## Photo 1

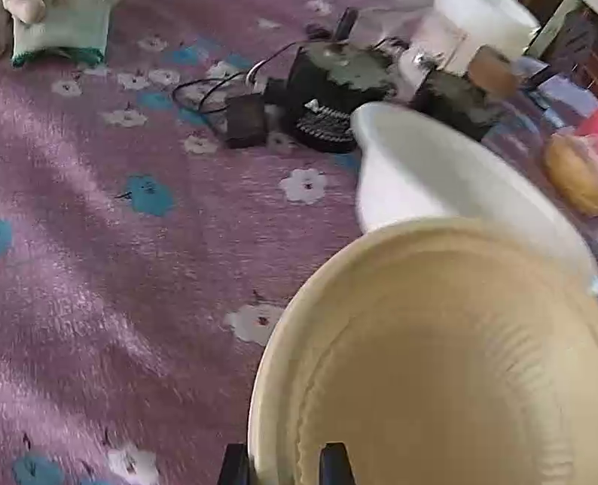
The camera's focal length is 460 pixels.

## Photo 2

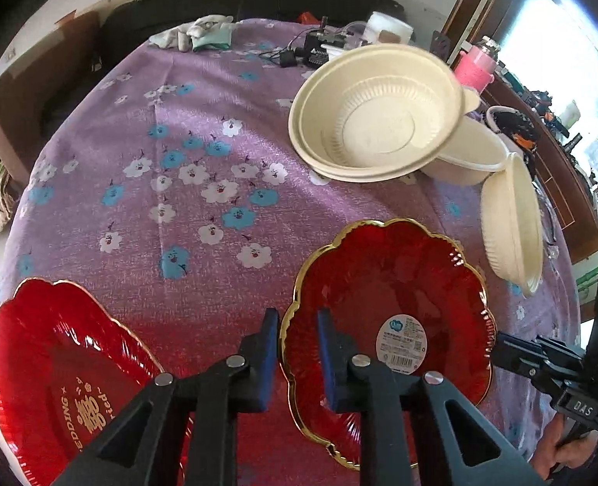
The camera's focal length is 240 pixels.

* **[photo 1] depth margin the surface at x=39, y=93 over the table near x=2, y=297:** 3.2 in
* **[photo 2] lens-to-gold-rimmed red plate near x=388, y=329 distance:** 5.6 in
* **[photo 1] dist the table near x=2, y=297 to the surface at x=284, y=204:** 5.8 in
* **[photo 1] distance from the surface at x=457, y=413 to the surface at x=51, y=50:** 12.5 in
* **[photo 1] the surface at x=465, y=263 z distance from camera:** 6.0 in
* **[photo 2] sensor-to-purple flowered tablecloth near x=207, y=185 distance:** 6.7 in
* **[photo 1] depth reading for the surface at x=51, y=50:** 10.4 in
